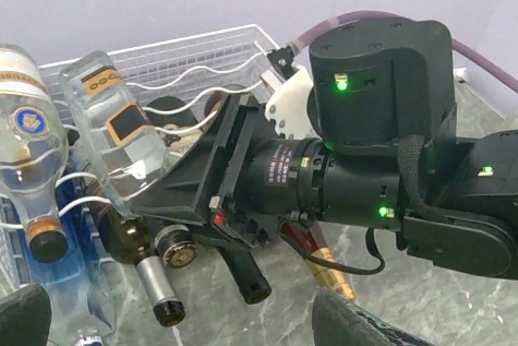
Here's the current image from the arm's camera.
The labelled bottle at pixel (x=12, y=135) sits 308 millimetres from the gripper's fingertips.
